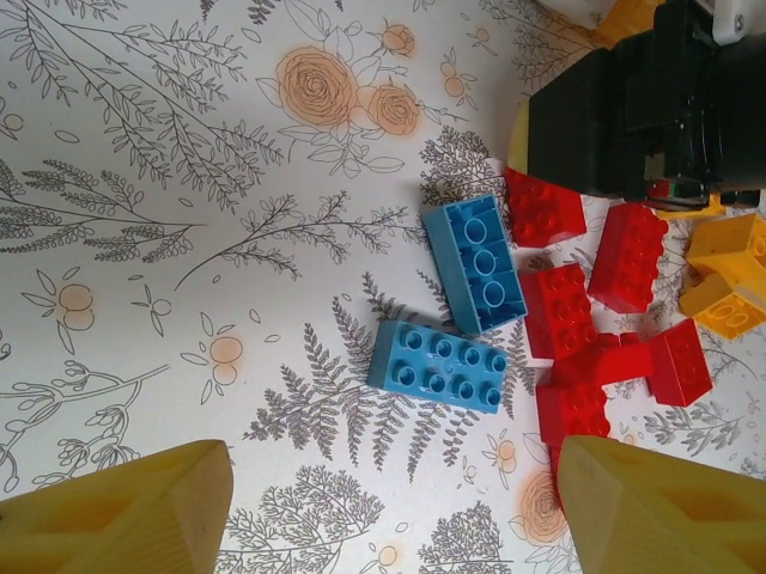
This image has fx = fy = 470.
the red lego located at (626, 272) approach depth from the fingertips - 7 in
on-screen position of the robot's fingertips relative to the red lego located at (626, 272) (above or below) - Below
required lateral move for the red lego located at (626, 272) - Right
